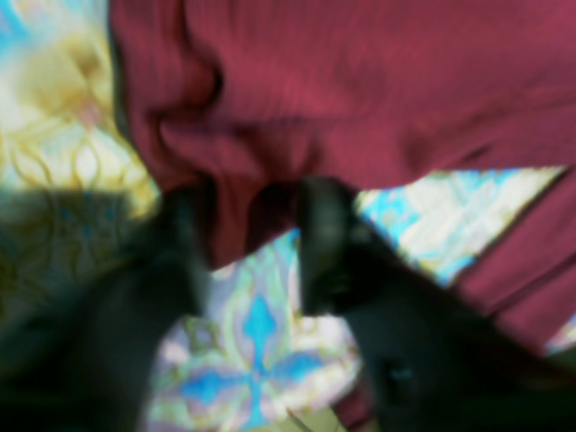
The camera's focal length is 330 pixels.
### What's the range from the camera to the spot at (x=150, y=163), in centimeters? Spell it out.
ten centimetres

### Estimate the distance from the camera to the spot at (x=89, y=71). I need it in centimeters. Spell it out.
nine centimetres

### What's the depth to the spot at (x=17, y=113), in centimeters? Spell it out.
nine centimetres

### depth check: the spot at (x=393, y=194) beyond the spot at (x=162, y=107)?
yes

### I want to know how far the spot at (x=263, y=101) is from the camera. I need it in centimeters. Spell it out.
eleven centimetres

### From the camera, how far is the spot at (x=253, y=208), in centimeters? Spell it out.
eleven centimetres

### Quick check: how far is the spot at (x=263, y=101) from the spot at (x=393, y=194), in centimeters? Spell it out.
seven centimetres

